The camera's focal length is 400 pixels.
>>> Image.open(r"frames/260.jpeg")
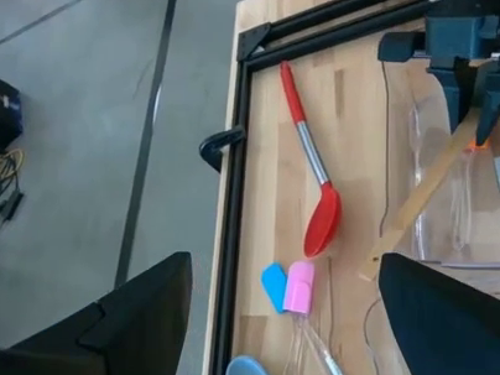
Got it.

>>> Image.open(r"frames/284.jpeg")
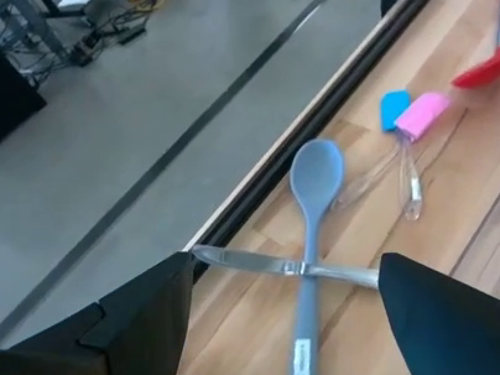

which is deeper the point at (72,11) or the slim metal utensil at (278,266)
The point at (72,11).
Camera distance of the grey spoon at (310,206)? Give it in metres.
0.40 m.
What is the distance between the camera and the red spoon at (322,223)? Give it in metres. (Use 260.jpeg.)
0.47 m.
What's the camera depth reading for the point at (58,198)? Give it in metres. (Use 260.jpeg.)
2.31 m.
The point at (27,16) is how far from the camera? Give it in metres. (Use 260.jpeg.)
3.56 m.
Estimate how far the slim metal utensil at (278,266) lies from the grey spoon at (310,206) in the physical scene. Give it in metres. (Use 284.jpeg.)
0.07 m.
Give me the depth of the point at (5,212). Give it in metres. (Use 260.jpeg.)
2.49 m.
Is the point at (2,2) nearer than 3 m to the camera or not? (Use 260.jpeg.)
Nope.
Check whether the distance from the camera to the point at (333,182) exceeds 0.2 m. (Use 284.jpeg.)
Yep.
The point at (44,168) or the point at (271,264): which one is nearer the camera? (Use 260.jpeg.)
The point at (271,264).
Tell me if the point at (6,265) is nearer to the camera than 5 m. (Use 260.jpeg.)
Yep.
